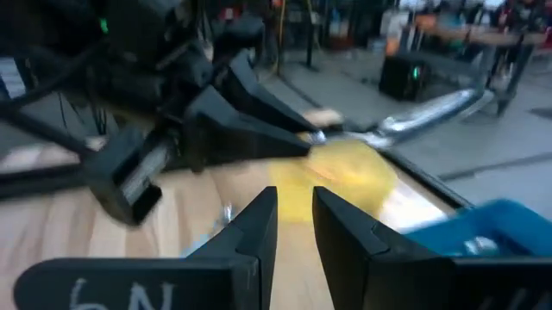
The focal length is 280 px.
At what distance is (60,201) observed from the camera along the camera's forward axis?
44.6cm

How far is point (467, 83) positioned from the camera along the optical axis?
126.02 inches

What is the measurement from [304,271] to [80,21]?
329 mm

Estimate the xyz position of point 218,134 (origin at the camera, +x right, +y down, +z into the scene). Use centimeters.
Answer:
(-3.5, -1.1, 17.6)

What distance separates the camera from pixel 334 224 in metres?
0.082

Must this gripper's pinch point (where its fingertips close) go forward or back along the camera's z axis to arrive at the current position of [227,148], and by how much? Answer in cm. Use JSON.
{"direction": "forward", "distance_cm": 7.5}

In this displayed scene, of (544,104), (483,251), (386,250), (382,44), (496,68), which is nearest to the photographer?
(386,250)

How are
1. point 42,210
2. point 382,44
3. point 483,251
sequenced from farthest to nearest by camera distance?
point 382,44, point 42,210, point 483,251

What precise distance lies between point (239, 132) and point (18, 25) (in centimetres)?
13.5

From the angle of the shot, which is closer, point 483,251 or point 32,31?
point 32,31

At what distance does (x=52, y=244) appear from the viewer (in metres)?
0.371

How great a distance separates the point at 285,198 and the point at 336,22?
5276 millimetres

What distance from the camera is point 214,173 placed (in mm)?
529

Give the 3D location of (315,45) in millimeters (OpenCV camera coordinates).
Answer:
(725, -1912, 5014)

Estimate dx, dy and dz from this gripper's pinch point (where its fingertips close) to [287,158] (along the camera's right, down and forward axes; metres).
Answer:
(-0.002, -0.014, 0.076)

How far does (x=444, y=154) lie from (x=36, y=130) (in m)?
2.589

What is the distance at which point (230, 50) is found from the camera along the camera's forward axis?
0.737ft

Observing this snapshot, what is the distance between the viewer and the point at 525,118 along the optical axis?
2.959 metres

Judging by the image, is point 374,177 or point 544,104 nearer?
point 374,177

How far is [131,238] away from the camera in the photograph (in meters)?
0.384

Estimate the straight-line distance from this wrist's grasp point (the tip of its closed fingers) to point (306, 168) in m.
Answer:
0.386

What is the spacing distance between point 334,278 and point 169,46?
0.532 feet

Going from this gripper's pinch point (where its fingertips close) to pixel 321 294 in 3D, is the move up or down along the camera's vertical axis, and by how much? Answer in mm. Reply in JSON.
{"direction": "down", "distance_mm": 145}

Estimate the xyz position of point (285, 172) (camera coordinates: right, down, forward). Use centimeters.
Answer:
(2.0, 3.7, 50.2)

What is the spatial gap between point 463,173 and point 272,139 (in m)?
2.365

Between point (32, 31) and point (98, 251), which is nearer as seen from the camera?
point (32, 31)

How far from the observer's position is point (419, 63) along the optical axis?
124.50 inches
